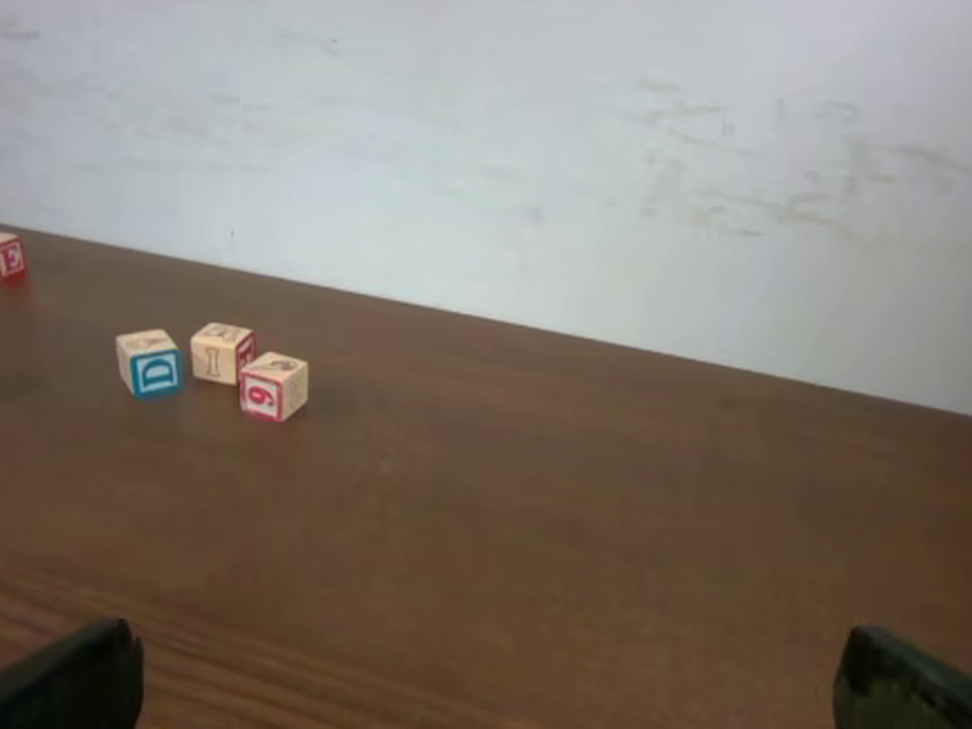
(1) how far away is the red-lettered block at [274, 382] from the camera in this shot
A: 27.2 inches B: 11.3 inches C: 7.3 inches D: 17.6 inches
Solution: D
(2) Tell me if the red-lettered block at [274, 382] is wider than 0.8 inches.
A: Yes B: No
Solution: A
